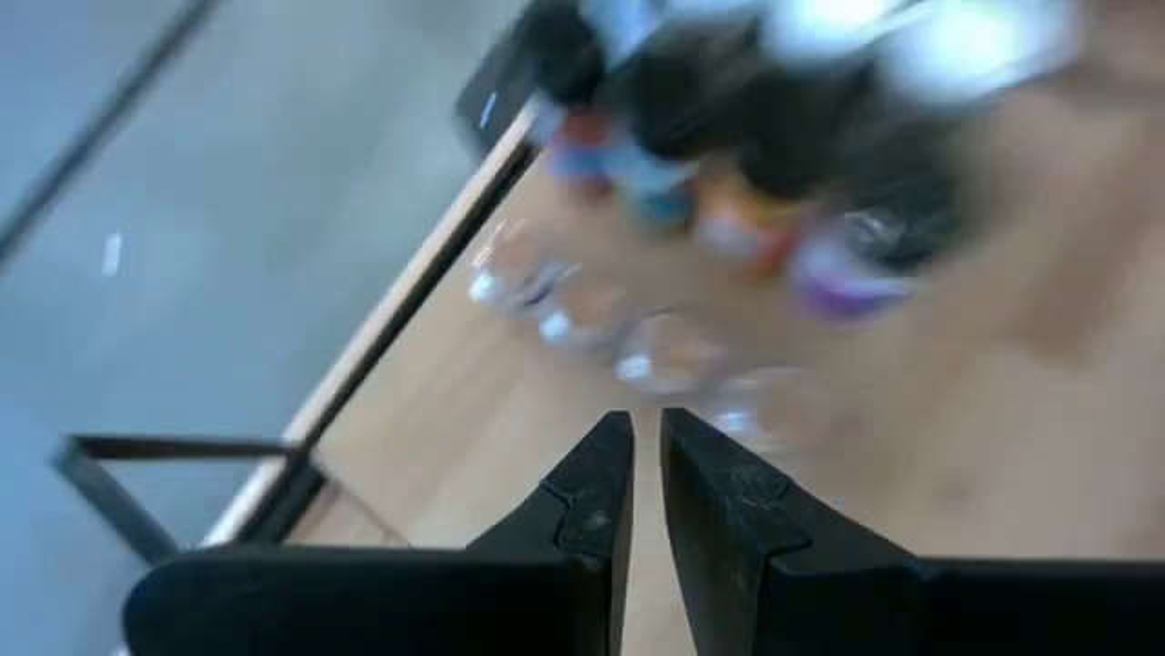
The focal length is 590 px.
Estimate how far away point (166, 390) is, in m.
1.230
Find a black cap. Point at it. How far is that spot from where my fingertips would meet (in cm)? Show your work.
Where the fingertips would meet: at (641, 436), depth ≈ 11.0 cm
Black cap: at (559, 46), depth ≈ 21.4 cm
Forward = object depth - fingertip depth = 21.4 - 11.0 = 10.4 cm
Right of the fingertips ≈ -2.0 cm
Down from the fingertips ≈ -12.3 cm
Straight-line distance = √(forward² + right² + down²) = √(10.4² + (-2.0)² + (-12.3)²) = 16.2 cm
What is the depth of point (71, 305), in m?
1.300
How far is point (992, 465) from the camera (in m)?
0.293
